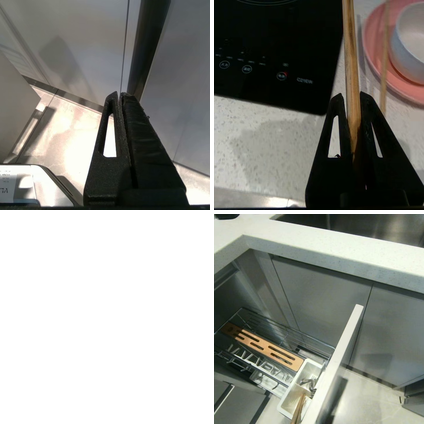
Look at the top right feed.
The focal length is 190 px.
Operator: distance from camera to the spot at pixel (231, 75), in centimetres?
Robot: 26.2 centimetres
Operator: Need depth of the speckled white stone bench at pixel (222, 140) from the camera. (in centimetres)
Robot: 23.1 centimetres
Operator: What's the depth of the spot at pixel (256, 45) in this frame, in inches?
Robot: 11.1 inches
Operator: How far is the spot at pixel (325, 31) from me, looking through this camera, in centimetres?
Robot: 29.6 centimetres
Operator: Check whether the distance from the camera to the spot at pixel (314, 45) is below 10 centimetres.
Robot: nope
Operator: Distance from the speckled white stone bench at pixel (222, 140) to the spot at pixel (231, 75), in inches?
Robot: 3.4 inches
